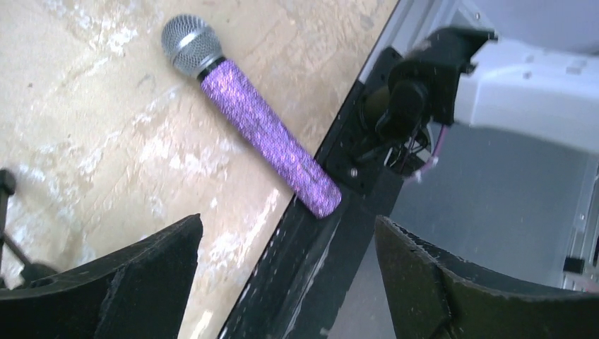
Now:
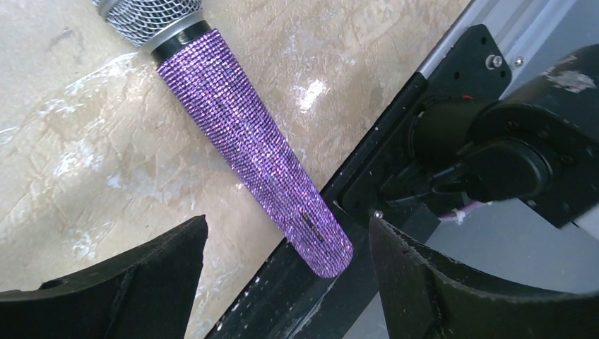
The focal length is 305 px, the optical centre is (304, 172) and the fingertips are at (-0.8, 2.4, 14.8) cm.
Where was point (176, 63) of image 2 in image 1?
[211, 80]
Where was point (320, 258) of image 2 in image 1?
[318, 198]
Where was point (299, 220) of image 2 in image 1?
[299, 169]
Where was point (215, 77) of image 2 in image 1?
[235, 87]
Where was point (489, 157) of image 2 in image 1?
[399, 97]
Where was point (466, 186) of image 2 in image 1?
[395, 120]
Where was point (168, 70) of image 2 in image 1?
[206, 85]
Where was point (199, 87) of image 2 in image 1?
[226, 93]
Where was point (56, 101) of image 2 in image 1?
[141, 115]
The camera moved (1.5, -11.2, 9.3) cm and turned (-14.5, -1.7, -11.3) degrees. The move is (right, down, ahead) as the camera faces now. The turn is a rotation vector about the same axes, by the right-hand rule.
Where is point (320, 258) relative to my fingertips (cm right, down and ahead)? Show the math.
In image 1: (318, 198)
Lens distortion: small
Without the rotation = (318, 198) rotated by (14.5, 1.7, 11.3) degrees = (329, 124)
Parallax in y = 124 - 258 = -134 px
Pixels from centre = 124 - 172 = -48 px
Depth = (focal length × move down - pixels from centre × move ahead) / parallax = (305 × (-11.2) - (-48) × 9.3) / (-134) = (-3416 - (-446.4)) / (-134) = -2969.6 / (-134) = 22.2 cm
Right of the camera = (x - centre x) × depth / focal length = (320 - 304) × 22.2 / 305 = 1.2 cm
Down from the camera = (y - centre y) × depth / focal length = (258 - 172) × 22.2 / 305 = 6.3 cm
Offset = (right, down, depth) - fingertips = (1.2, 6.3, 22.2) - (-0.8, 2.4, 14.8) = (2.0, 3.9, 7.4) cm
Between the fingers? no
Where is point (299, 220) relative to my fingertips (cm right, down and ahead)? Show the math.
In image 1: (299, 169)
Lens distortion: small
Without the rotation = (299, 169) rotated by (14.5, 1.7, 11.3) degrees = (317, 90)
Parallax in y = 90 - 220 = -130 px
Pixels from centre = 90 - 172 = -82 px
Depth = (focal length × move down - pixels from centre × move ahead) / parallax = (305 × (-11.2) - (-82) × 9.3) / (-130) = (-3416 - (-762.6)) / (-130) = -2653.4 / (-130) = 20.4 cm
Right of the camera = (x - centre x) × depth / focal length = (299 - 304) × 20.4 / 305 = -0.3 cm
Down from the camera = (y - centre y) × depth / focal length = (220 - 172) × 20.4 / 305 = 3.2 cm
Offset = (right, down, depth) - fingertips = (-0.3, 3.2, 20.4) - (-0.8, 2.4, 14.8) = (0.5, 0.8, 5.6) cm
Between the fingers? no
